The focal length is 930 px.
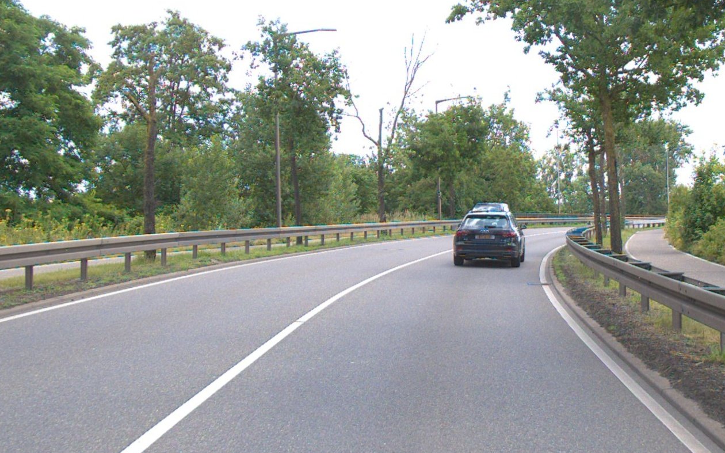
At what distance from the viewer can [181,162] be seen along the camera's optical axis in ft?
164

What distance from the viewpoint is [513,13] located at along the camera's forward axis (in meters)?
22.0

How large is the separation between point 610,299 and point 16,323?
26.9 ft

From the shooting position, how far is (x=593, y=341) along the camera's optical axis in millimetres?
10625

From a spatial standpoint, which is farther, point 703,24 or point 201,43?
point 201,43

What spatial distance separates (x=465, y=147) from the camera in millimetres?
56397

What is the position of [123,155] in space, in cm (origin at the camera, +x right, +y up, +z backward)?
(-1207, 344, -4828)

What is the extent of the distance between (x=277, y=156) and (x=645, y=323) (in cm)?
3102

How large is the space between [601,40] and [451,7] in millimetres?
3857

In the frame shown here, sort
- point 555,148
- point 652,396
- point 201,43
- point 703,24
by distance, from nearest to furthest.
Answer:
point 652,396, point 703,24, point 555,148, point 201,43

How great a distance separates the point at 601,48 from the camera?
63.3 ft

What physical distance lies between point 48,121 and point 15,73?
9.09ft

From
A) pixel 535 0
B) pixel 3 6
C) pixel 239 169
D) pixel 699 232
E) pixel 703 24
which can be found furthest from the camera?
pixel 239 169

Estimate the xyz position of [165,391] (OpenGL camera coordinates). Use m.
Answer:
(-1.58, -1.26, -7.65)

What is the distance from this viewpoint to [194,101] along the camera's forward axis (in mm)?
62475

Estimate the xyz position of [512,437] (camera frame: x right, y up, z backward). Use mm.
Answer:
(1006, -1344, -6198)

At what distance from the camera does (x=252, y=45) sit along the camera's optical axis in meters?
34.1

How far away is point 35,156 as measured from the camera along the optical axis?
36006 millimetres

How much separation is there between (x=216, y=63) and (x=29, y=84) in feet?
73.9

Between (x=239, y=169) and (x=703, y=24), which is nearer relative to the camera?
(x=703, y=24)

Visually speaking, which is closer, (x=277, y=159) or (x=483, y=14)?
(x=483, y=14)

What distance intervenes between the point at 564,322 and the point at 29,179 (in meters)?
29.7

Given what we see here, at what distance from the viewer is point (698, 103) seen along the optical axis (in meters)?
20.6
